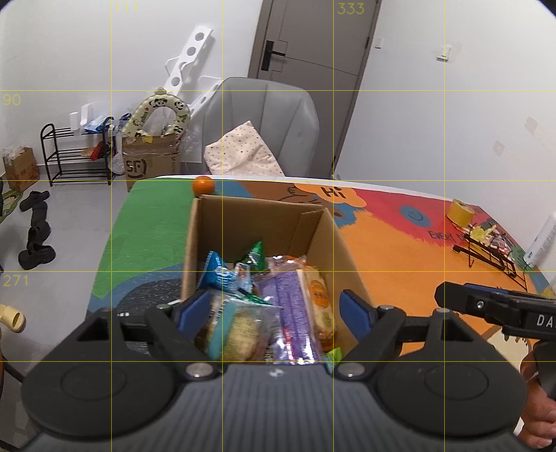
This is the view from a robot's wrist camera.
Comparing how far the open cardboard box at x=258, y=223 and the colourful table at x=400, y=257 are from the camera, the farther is the colourful table.
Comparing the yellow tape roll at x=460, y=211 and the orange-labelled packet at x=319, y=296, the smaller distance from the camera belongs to the orange-labelled packet.
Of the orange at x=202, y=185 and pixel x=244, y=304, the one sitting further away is the orange at x=202, y=185.
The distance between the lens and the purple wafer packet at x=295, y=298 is 23.5 cm.
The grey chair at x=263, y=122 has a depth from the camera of 103.7 cm.
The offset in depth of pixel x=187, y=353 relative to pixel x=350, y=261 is -18.2 cm.
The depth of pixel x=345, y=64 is 165.0 cm.
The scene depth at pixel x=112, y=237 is 33.9 cm.
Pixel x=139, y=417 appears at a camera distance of 3.9 cm.
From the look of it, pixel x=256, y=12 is 130.6 cm from the camera.
